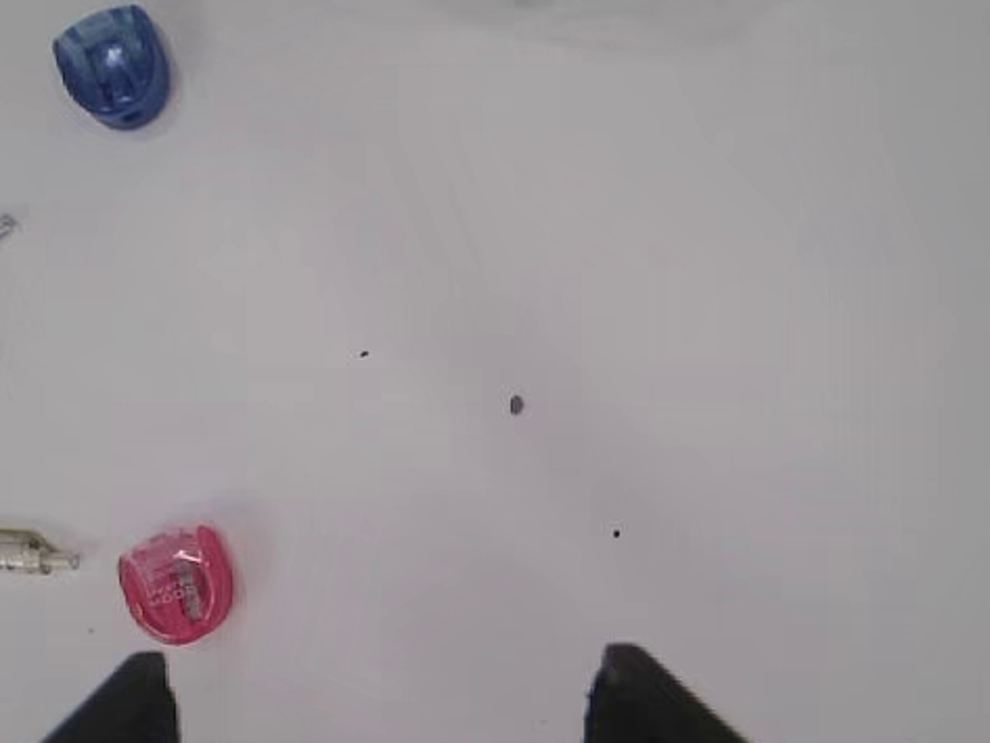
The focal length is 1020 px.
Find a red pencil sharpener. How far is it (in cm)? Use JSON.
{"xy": [178, 574], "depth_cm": 37.1}
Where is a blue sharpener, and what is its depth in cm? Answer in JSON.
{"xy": [114, 63], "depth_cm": 37.5}
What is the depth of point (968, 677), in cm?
35.3
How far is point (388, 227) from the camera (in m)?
0.38
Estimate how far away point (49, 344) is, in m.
0.39
